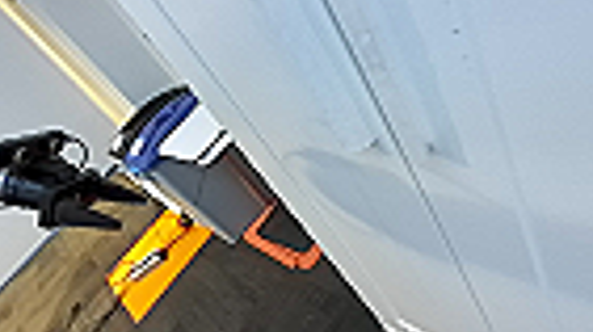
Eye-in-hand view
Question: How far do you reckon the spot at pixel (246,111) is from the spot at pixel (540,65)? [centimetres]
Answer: about 41.2 cm

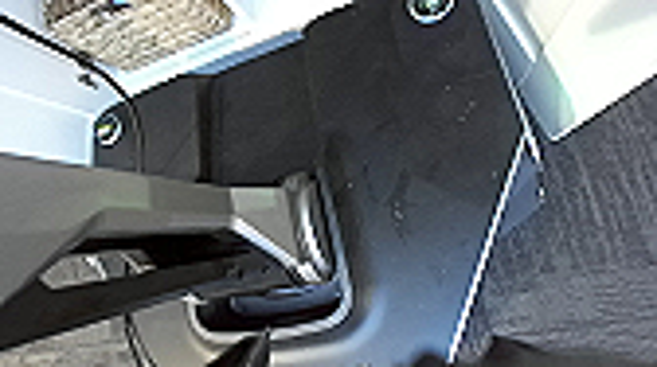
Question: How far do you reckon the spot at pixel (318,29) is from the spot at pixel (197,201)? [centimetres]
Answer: about 35.7 cm

